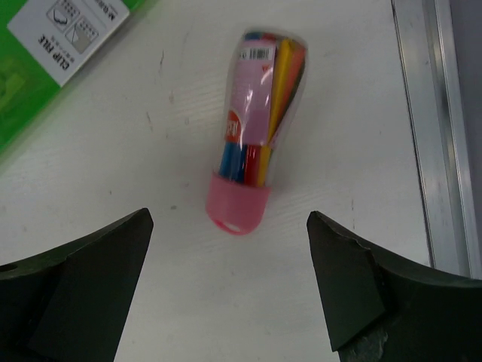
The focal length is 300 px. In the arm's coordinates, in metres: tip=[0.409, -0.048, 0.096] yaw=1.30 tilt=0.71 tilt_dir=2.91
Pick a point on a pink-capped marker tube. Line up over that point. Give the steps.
Pink-capped marker tube: at (256, 121)
Going straight down, the gripper lands at: (233, 199)
Offset right in the image ~ 0.015 m
Offset up in the image ~ 0.049 m
Image right, in the arm's axes = (cos(yaw), sin(yaw)) = (cos(1.30), sin(1.30)) = (0.267, 0.964)
Image up, in the arm's axes = (-sin(yaw), cos(yaw)) = (-0.964, 0.267)
Move = offset right * image right + offset up * image up = 0.015 * (0.267, 0.964) + 0.049 * (-0.964, 0.267) = (-0.043, 0.028) m
New position = tip + move = (0.409, -0.048) + (-0.043, 0.028) = (0.366, -0.020) m
Distance to move = sqrt((-0.043)**2 + 0.028**2) = 0.051 m
Lined up before moving (within 0.02 m)? 0.051 >= 0.02, so no
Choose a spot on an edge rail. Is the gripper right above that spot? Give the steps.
Edge rail: at (429, 136)
Going straight down, the gripper lands at: (233, 199)
Offset right in the image ~ 0.147 m
Offset up in the image ~ 0.041 m
Image right, in the arm's axes = (cos(yaw), sin(yaw)) = (cos(1.30), sin(1.30)) = (0.267, 0.964)
Image up, in the arm's axes = (-sin(yaw), cos(yaw)) = (-0.964, 0.267)
Move = offset right * image right + offset up * image up = 0.147 * (0.267, 0.964) + 0.041 * (-0.964, 0.267) = (0.000, 0.153) m
New position = tip + move = (0.409, -0.048) + (0.000, 0.153) = (0.409, 0.105) m
Distance to move = sqrt(0.000**2 + 0.153**2) = 0.153 m
Lined up (within 0.02 m)? 0.153 >= 0.02, so no
